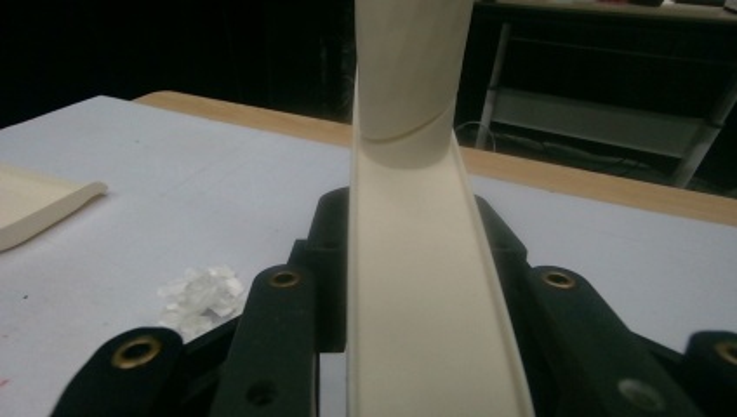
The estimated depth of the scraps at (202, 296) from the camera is 0.230 m.
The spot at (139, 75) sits 1.136 m from the camera.
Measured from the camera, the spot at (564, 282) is 0.072 m away.
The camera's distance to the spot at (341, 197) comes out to 0.103 m.
